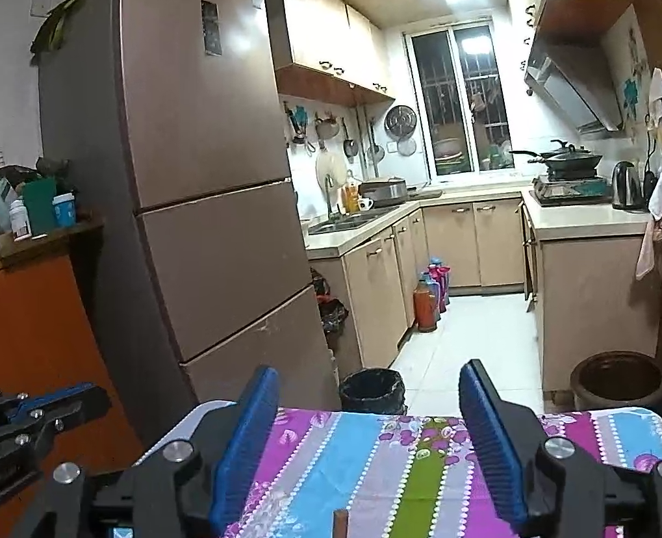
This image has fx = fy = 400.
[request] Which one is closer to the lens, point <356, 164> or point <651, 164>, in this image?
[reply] Point <651, 164>.
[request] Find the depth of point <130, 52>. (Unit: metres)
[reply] 0.71 m.
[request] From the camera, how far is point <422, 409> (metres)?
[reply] 1.74 m.
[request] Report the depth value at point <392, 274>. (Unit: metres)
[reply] 2.21 m.
